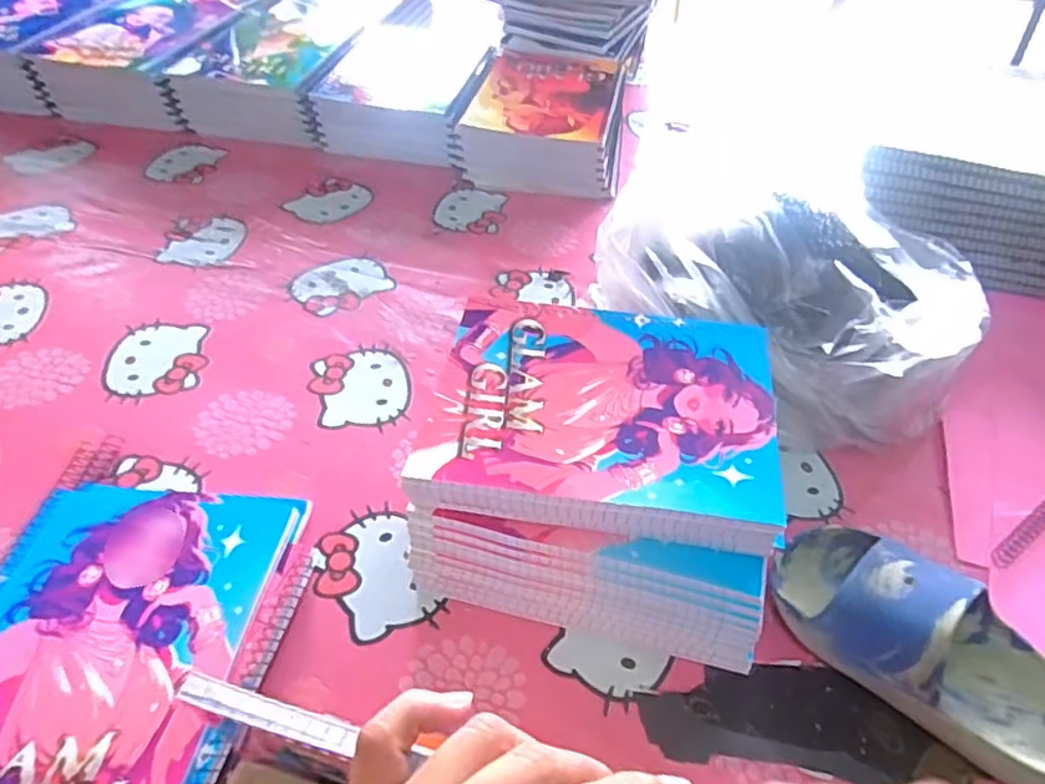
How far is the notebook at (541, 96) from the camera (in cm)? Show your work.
Edge pixels: (479, 90), (617, 104)
Real size ≈ 15.4 cm
Size in the image = √((617 − 479)² + (104 − 90)²) = 139 px
Focal length ≈ 710 px
Depth = focal length × real size ÷ size in the image = 710 × 15.4 ÷ 139 = 78.7 cm
